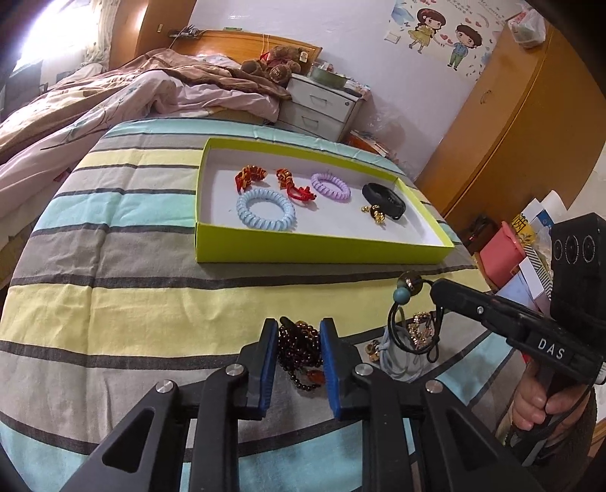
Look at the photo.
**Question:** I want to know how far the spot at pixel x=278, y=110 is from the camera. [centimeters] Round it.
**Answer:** Approx. 106 centimeters

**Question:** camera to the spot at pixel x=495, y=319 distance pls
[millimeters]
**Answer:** Approx. 104 millimeters

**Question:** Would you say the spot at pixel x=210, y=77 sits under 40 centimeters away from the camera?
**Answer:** No

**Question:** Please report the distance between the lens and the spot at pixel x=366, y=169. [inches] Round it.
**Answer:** Approx. 12 inches

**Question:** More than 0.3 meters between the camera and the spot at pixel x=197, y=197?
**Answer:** No

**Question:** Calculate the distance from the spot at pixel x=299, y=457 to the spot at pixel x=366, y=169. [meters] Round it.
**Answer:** Approx. 0.33 meters

